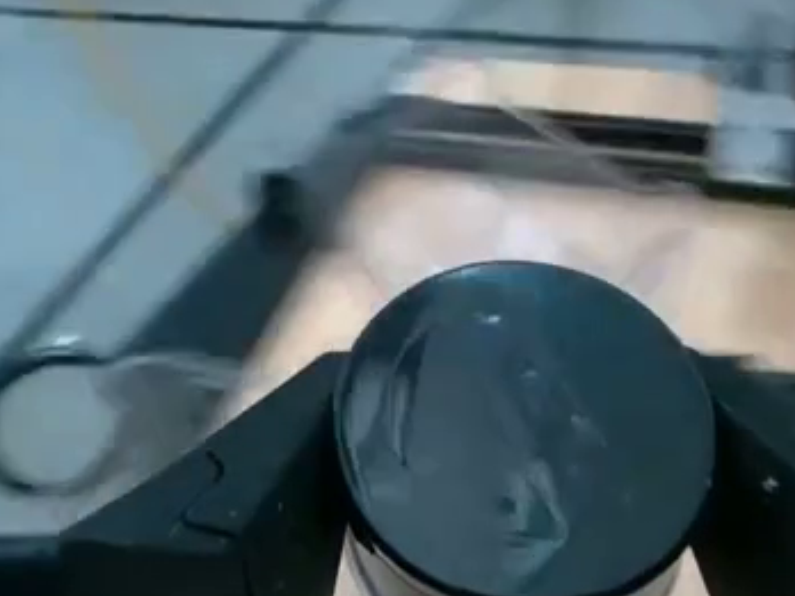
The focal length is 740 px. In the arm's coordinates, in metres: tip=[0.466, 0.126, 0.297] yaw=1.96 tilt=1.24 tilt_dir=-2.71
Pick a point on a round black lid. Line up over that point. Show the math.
Round black lid: pixel (526, 437)
Where the gripper would land: (499, 373)
Error right in the image ≈ 0.003 m
Error up in the image ≈ -0.024 m
Image right, in the arm's axes = (cos(yaw), sin(yaw)) = (cos(1.96), sin(1.96)) = (-0.379, 0.925)
Image up, in the arm's axes = (-sin(yaw), cos(yaw)) = (-0.925, -0.379)
Move = error right × image right + error up × image up = 0.003 × (-0.379, 0.925) + (-0.024) × (-0.925, -0.379) = (0.021, 0.012) m
New position = tip + move = (0.466, 0.126) + (0.021, 0.012) = (0.487, 0.138) m
Distance to move = √(0.021² + 0.012²) = 0.024 m
Lined up before moving (within 0.02 m)? 0.024 ≥ 0.02, so no
